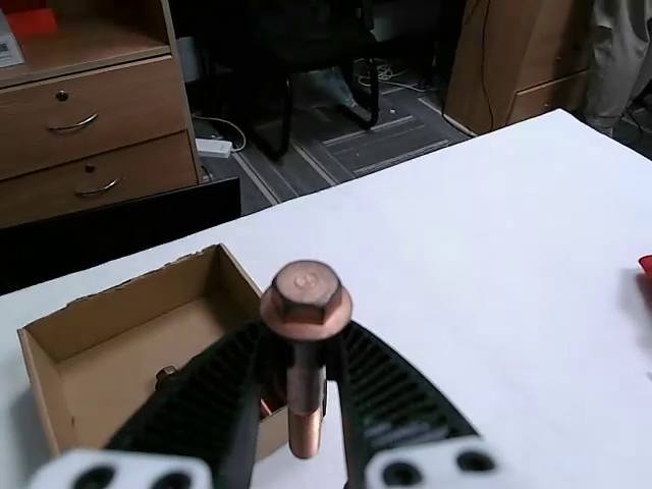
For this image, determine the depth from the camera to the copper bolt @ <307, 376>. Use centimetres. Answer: It's roughly 11.5 cm from the lens.
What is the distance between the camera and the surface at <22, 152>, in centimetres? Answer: The surface at <22, 152> sits about 82.6 cm away.
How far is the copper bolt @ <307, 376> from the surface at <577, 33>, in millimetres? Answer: About 1513 mm apart.
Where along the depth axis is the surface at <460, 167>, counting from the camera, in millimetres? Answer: Around 498 mm.
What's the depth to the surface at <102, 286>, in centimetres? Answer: Looks like 37.6 cm.
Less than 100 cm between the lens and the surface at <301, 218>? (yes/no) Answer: yes
